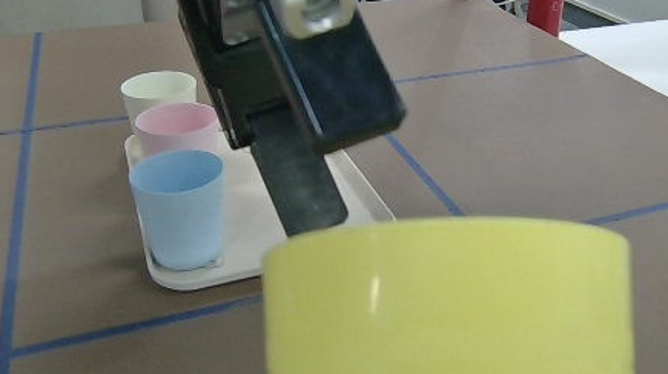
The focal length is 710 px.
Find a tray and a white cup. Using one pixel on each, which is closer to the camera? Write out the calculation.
Tray: pixel (254, 230), depth ≈ 65.8 cm
White cup: pixel (145, 92), depth ≈ 75.7 cm
Depths: 65.8 < 75.7
Closer: tray
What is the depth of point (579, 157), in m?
0.803
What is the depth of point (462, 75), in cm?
102.1
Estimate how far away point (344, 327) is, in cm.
12.8
